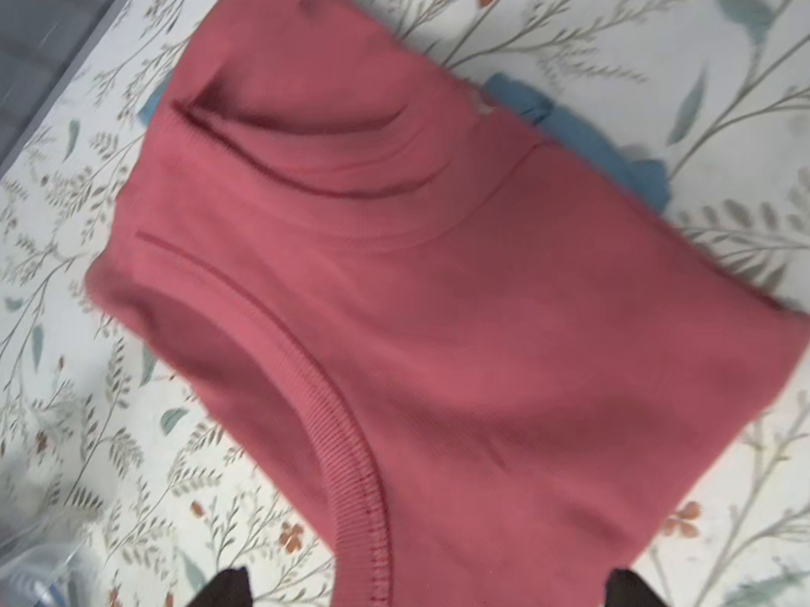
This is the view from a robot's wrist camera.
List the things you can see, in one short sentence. I can see a pinkish-red sleeveless top, something blue partly under it, a white floral-patterned surface, part of a clear object, a plain grey area and two dark gripper tips.
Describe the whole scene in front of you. A pinkish-red sleeveless top with ribbed edges lies on a white surface printed with leafy sprigs and small flowers, and something blue peeks out from beneath it. A plain grey area shows in the top left corner and part of a clear object in the bottom left. The dark tips of my gripper are visible along the bottom edge.
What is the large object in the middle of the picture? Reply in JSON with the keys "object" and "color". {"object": "sleeveless top", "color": "pinkish red"}
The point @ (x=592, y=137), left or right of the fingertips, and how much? Close to 5.9 cm to the right.
